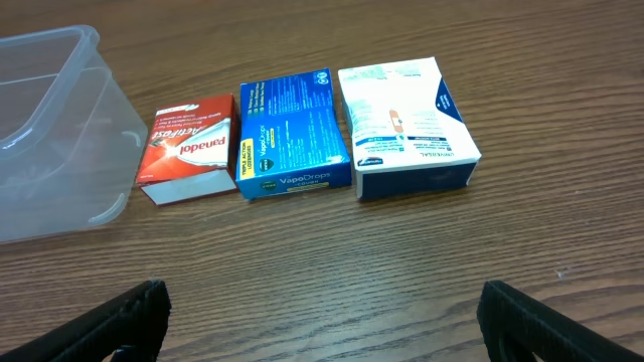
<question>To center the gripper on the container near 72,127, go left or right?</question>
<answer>left</answer>
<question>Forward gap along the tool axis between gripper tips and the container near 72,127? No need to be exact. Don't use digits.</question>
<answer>fourteen centimetres</answer>
